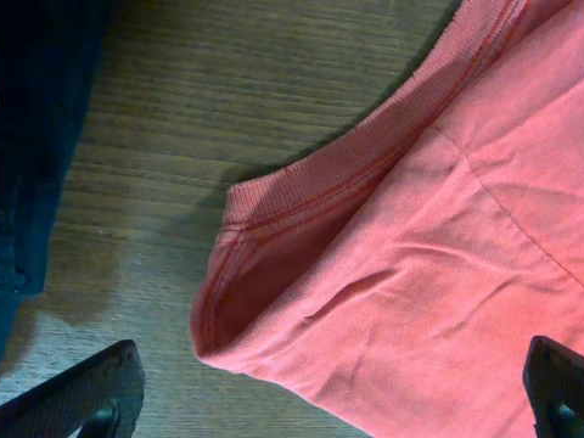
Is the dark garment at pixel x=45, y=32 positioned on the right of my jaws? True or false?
False.

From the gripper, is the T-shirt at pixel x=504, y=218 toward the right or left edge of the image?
Right.

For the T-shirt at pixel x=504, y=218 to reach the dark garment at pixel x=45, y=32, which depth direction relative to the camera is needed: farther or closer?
Closer.

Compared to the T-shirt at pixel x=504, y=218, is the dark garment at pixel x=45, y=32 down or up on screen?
Up.

